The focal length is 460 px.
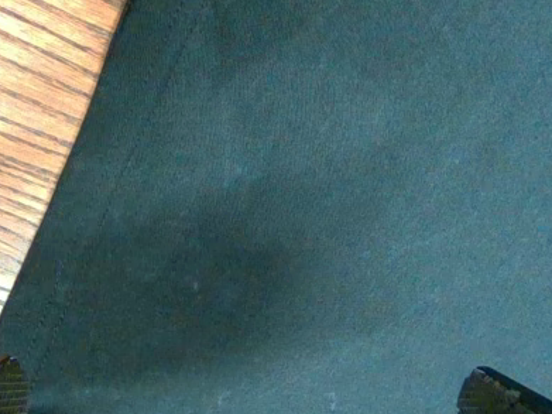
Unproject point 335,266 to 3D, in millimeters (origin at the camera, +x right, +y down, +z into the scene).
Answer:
(22, 22, 172)

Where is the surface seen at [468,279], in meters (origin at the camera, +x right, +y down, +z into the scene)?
(0.074, 0.028, 0.182)

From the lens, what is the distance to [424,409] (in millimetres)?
194

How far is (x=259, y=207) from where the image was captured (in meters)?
0.16

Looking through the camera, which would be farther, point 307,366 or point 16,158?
point 307,366

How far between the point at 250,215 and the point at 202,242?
0.77 inches

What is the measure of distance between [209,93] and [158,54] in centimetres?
2.0

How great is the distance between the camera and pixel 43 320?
0.519ft

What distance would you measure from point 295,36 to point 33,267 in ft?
0.39

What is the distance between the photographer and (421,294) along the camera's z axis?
0.593 ft

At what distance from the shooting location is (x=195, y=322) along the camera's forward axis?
16.8 centimetres

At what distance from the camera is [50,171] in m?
0.15

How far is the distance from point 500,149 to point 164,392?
15.5cm

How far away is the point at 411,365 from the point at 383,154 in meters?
0.09

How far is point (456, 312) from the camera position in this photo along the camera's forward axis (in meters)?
0.18

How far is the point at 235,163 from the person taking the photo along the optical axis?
6.17 inches

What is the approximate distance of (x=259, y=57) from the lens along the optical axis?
15.0 cm

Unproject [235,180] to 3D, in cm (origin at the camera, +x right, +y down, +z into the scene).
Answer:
(-1.4, -0.9, 15.8)

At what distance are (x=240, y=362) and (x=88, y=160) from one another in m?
0.09

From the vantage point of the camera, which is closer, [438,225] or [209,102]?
[209,102]
